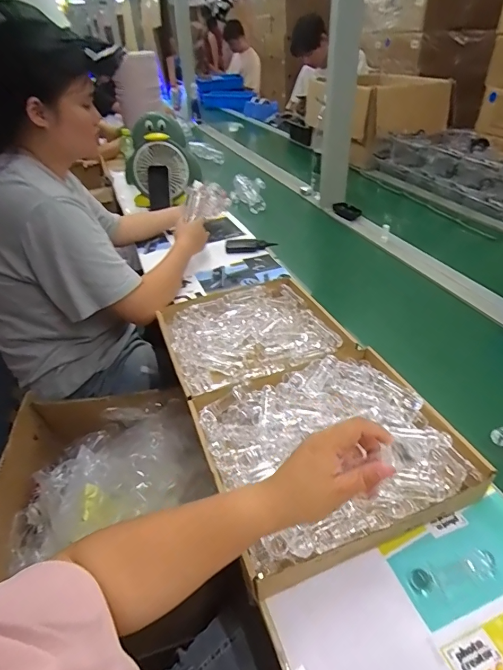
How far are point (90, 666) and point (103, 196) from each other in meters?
1.62

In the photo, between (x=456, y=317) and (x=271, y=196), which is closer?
(x=456, y=317)

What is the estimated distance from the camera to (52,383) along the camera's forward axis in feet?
3.10

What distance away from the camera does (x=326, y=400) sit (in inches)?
23.33

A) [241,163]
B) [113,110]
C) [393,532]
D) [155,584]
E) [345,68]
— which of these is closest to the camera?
[155,584]

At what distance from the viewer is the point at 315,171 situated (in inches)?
56.17

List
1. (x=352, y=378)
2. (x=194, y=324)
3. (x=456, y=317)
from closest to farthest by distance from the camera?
(x=352, y=378)
(x=194, y=324)
(x=456, y=317)

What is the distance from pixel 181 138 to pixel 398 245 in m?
0.81

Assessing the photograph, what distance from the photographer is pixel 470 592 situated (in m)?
0.43

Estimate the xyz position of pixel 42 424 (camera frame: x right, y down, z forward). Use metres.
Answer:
(-0.442, 0.189, 0.857)

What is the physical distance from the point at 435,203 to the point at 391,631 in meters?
1.34

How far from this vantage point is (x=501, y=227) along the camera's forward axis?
3.937ft

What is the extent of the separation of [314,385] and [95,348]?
1.943 ft

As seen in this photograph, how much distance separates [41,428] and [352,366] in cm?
65.6

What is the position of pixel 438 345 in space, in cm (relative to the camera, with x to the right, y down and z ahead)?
(46.2, 2.7, 100.3)

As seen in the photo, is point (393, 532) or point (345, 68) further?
point (345, 68)

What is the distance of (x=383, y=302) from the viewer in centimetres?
111.1

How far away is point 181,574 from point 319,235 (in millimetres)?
1243

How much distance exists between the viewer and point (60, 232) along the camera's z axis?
0.77 m

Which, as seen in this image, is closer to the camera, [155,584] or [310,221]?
[155,584]

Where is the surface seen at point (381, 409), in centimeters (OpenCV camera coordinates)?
(18.4, 10.5, 57.2)

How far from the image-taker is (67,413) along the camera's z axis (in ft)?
2.82

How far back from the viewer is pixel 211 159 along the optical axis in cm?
219.3
